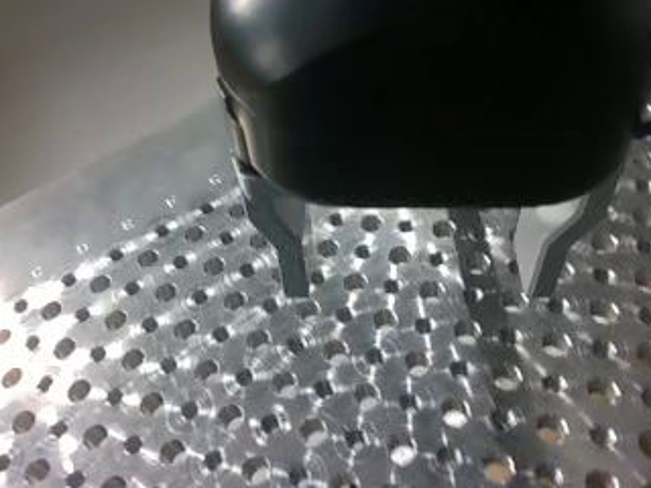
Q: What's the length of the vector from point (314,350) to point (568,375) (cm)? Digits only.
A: 8.3
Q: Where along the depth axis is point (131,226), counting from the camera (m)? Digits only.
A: 0.265
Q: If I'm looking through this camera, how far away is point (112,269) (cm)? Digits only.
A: 25.2
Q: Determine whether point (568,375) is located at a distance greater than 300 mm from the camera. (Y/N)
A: N.
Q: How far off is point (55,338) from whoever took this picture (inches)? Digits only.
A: 9.3
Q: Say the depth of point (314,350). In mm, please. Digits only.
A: 210
